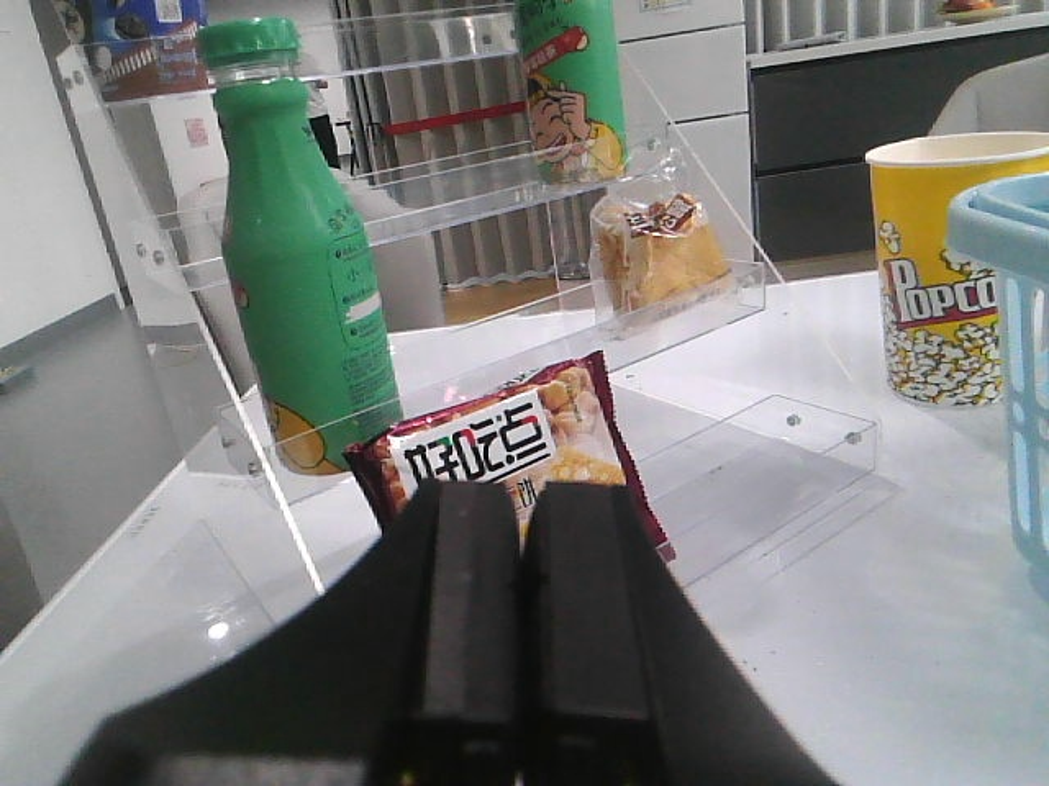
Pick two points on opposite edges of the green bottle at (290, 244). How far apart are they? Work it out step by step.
Physical size ≈ 6.4 cm
Edge pixels: (223, 263), (362, 224)
Size in the image = √((362 - 223)² + (263 - 224)²) = 144 px
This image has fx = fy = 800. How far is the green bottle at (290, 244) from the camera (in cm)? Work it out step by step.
Depth = focal length × physical size / size in the image = 800 × 6.4 / 144 = 35.6 cm
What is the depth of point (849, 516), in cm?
46.9
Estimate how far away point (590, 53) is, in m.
0.507
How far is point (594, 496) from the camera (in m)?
0.109
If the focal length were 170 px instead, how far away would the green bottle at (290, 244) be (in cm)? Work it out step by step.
Depth = focal length × physical size / size in the image = 170 × 6.4 / 144 = 7.6 cm
